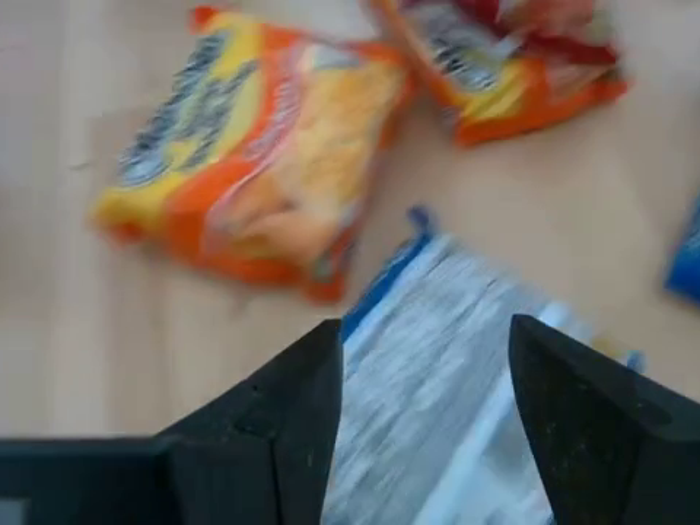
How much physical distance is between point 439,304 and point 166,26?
23.9cm

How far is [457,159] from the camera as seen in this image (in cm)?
24.4

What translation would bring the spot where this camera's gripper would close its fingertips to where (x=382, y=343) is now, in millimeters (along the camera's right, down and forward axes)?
(-6, 11, 61)

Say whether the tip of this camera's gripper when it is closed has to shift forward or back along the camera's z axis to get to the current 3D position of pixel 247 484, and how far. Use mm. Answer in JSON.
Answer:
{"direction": "back", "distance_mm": 58}

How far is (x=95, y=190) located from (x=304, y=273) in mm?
121

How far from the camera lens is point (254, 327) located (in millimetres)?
206

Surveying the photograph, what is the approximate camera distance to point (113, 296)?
215 mm

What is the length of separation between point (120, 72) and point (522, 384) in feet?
0.903

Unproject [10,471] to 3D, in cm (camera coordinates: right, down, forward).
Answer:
(-2.5, 1.6, 3.6)

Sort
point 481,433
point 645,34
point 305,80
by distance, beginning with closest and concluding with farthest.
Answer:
point 481,433 < point 305,80 < point 645,34

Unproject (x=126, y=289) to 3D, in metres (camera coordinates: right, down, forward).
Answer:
(-0.099, 0.012, 0.216)

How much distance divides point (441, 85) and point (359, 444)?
173 millimetres

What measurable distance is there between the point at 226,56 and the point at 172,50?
0.224ft

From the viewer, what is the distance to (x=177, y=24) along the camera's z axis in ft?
0.947

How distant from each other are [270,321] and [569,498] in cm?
14.9

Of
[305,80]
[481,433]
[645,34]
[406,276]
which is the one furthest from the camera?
[645,34]

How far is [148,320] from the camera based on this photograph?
0.210 metres

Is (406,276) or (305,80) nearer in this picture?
(406,276)

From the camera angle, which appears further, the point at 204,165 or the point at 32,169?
the point at 32,169

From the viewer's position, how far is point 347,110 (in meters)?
0.215

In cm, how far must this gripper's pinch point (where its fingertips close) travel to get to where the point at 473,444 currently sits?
6.5

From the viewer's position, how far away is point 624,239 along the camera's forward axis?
22.2cm

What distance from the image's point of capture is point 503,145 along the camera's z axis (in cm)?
24.8

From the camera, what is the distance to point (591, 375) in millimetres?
71

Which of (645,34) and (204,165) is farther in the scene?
(645,34)

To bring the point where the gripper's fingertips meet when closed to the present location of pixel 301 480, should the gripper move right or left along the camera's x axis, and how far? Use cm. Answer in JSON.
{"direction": "left", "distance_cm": 2.5}

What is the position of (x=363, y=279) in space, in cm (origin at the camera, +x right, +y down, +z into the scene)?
(0.7, 0.8, 21.5)
